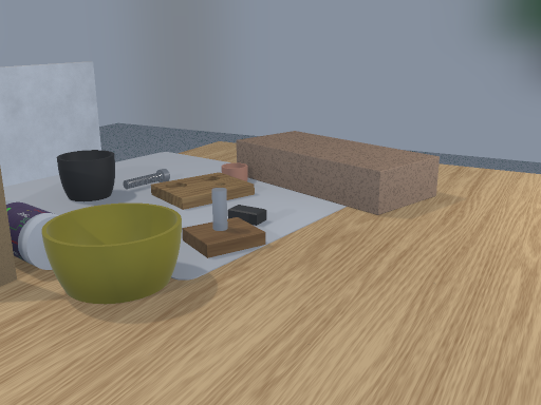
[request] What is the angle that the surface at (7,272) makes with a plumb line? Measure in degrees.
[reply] 0°
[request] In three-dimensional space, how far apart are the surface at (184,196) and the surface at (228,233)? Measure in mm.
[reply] 138 millimeters
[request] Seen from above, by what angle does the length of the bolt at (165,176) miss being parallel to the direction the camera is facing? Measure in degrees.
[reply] 40°
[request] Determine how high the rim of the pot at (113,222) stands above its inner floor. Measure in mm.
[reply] 48 millimeters
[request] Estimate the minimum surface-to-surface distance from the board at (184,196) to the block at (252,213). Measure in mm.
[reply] 58 millimeters
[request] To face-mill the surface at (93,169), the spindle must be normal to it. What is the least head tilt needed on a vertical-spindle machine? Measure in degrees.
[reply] 88°
